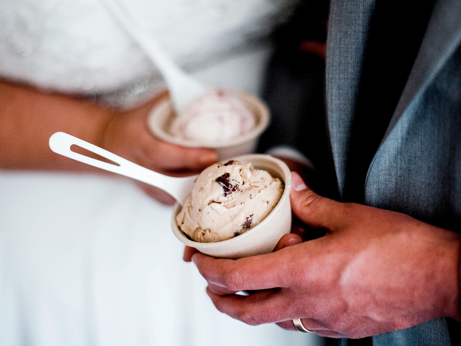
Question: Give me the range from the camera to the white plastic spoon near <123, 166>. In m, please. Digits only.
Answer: 0.234

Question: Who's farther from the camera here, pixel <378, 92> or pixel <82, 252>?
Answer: pixel <82, 252>

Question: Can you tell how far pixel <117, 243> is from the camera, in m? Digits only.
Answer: 0.326

